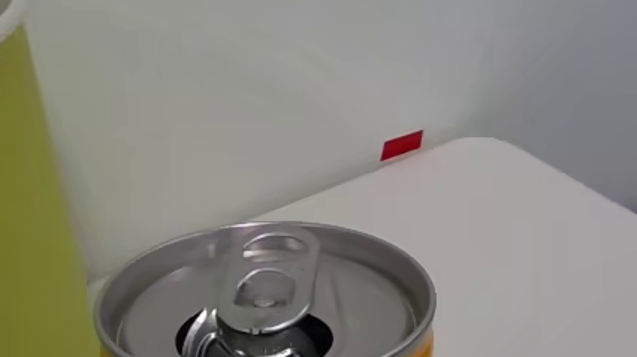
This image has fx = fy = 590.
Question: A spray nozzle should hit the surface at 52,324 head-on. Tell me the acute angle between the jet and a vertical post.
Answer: ~84 deg

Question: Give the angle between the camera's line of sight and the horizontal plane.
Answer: ~34 deg

